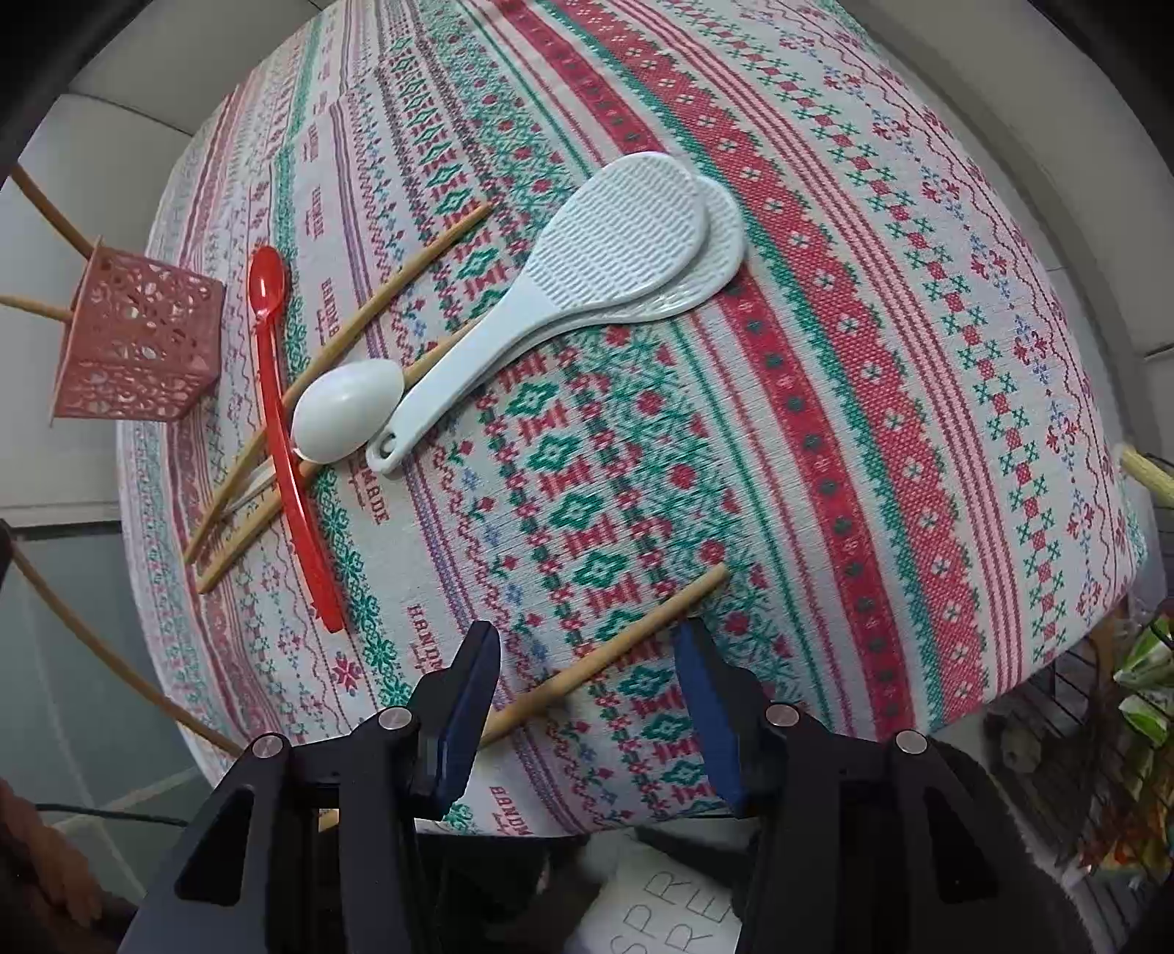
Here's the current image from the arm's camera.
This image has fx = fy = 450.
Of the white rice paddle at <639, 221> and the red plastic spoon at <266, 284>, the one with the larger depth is the red plastic spoon.
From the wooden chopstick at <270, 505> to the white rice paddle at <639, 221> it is 16.6 cm.
